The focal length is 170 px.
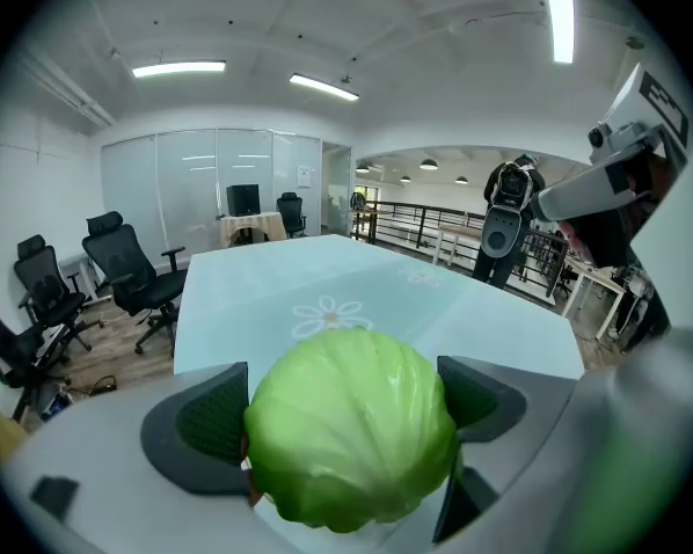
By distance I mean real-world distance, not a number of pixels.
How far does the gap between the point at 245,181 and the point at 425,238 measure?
12.793 feet

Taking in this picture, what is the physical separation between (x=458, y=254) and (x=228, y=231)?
405.6 cm

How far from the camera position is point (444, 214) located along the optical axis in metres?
3.409

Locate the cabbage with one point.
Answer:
[350, 427]

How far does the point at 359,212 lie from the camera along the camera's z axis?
3.356m

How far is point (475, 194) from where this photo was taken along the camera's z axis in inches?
124.06

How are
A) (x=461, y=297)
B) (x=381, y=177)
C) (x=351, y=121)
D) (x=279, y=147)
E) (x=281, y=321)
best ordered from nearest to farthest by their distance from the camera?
(x=281, y=321), (x=461, y=297), (x=279, y=147), (x=351, y=121), (x=381, y=177)

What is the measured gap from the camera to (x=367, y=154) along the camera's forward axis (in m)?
3.762

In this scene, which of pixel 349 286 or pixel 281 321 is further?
pixel 349 286

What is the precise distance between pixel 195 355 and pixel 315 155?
4.326 m

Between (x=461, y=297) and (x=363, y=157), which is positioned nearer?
(x=461, y=297)

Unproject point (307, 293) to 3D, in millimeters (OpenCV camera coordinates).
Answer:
(-97, 42, 428)

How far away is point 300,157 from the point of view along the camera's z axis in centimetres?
325.2

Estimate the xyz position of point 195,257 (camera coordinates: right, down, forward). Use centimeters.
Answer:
(-67.9, -9.0, 63.5)

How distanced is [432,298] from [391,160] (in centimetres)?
485.3

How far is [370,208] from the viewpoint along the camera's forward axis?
373.0 cm

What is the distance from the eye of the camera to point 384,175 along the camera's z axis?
4629mm

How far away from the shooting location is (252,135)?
2.505m
